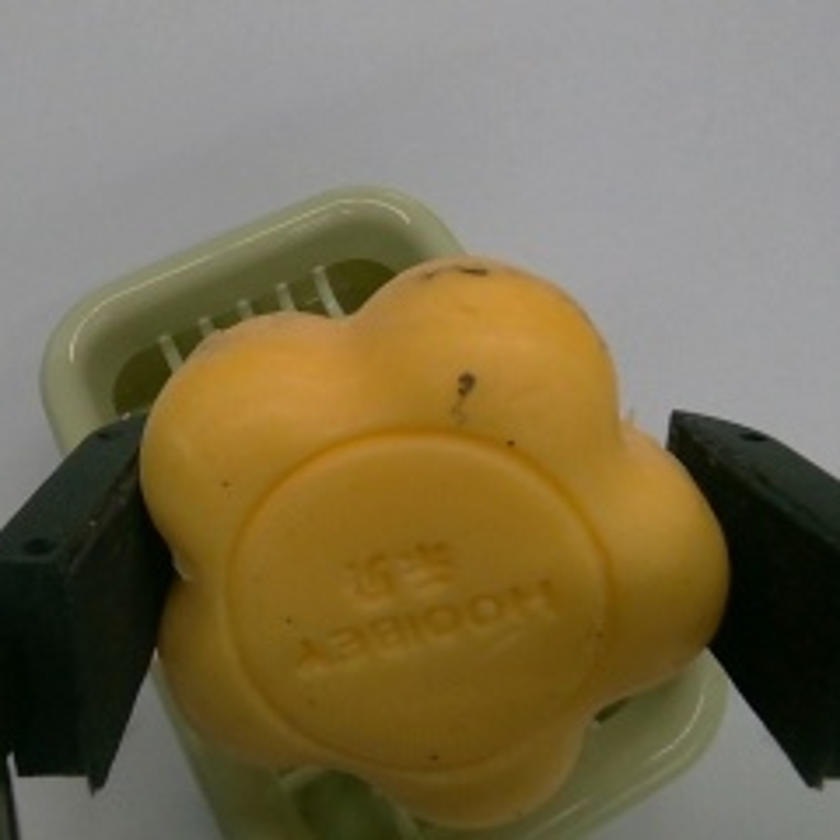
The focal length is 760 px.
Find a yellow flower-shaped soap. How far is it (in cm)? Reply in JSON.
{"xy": [446, 537], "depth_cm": 6.9}
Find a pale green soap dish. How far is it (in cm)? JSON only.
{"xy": [306, 260], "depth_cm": 15.6}
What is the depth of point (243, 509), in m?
0.070
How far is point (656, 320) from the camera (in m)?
0.179
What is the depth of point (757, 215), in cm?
19.1
